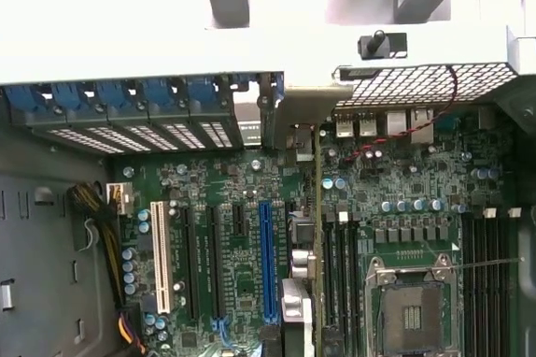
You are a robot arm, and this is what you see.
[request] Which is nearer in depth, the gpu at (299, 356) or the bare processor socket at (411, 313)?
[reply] The gpu.
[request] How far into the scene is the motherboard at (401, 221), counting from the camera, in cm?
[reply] Around 29.5 cm.
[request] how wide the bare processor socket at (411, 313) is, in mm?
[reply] Around 52 mm.
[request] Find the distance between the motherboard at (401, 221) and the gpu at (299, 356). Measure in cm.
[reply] Around 19.4 cm.
